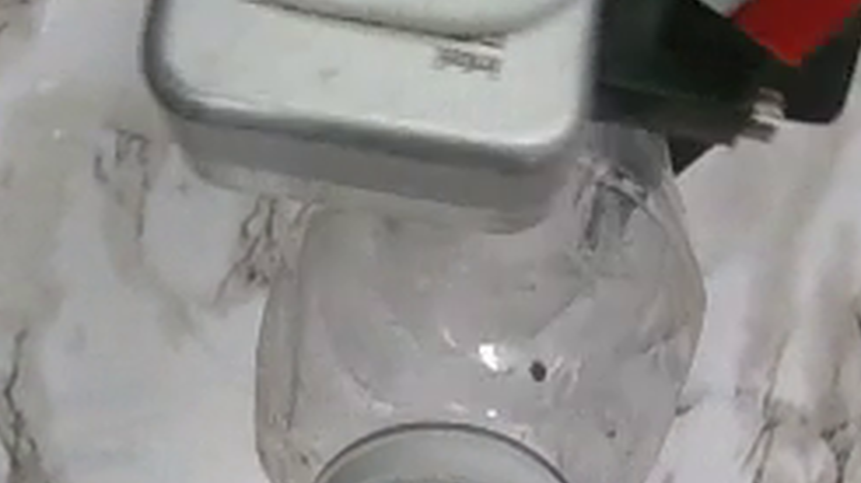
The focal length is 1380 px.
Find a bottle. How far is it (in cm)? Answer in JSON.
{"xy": [467, 390], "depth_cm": 15.6}
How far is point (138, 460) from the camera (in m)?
0.383
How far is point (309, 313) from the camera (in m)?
0.170
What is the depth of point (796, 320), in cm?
41.4
